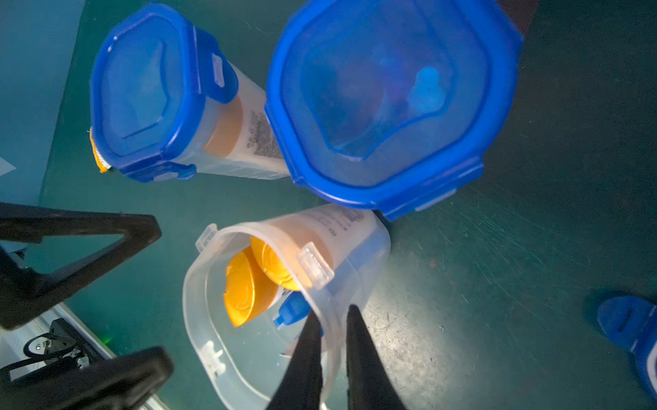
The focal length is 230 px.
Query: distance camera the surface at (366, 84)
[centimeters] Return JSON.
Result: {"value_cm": 8.7}
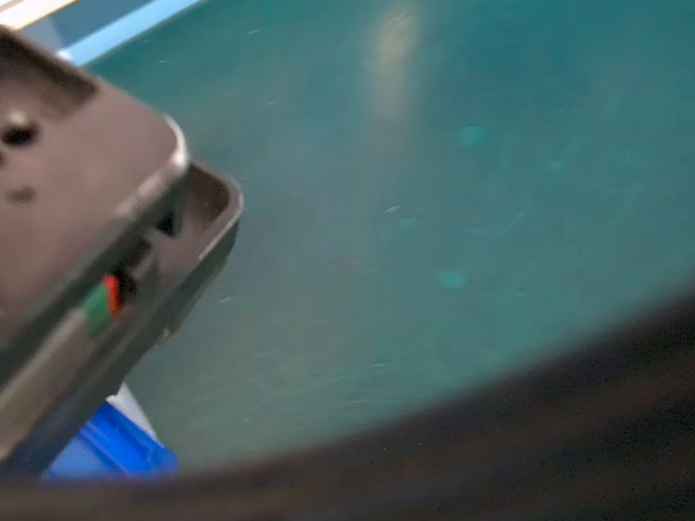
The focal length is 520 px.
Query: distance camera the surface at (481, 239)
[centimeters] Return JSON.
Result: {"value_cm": 31.7}
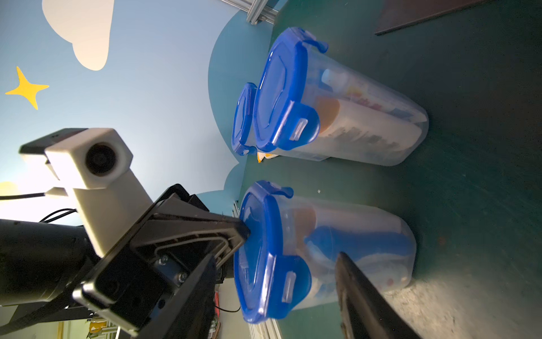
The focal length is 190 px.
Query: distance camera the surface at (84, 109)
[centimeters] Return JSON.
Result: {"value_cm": 61.7}
